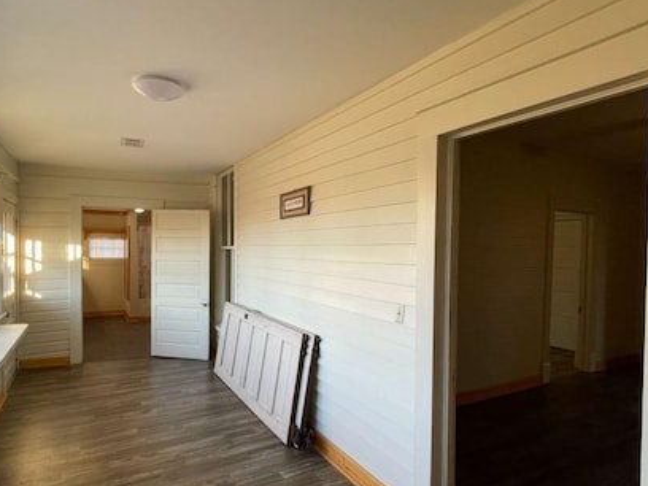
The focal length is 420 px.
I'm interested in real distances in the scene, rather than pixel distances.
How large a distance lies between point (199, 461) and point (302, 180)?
7.56 ft

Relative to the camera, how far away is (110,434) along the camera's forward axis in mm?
3380

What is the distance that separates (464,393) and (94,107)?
412 centimetres

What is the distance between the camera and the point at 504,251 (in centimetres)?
435

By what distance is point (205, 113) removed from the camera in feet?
10.7

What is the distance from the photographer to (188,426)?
3.54 m

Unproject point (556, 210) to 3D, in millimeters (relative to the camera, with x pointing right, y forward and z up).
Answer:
(2674, 4729, 360)

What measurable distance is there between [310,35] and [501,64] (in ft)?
2.89

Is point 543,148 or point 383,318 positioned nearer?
point 383,318

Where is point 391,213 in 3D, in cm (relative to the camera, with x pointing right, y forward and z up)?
(40, 246, 17)

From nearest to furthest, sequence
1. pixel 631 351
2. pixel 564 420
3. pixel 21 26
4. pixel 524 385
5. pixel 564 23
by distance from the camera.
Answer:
pixel 564 23 < pixel 21 26 < pixel 564 420 < pixel 524 385 < pixel 631 351

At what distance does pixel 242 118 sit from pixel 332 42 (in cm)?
145

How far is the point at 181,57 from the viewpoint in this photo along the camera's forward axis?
229cm

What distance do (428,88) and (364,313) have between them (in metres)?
1.40

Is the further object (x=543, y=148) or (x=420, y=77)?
(x=543, y=148)

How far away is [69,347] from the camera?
17.6ft

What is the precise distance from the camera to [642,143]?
424cm

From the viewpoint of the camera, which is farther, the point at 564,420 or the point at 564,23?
the point at 564,420

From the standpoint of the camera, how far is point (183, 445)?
3191 mm

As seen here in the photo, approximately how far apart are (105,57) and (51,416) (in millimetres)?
3192

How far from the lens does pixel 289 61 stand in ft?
7.57

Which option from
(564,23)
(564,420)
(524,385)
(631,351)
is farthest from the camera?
(631,351)

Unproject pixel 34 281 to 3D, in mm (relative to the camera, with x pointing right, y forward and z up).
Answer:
(-3592, 5262, -500)
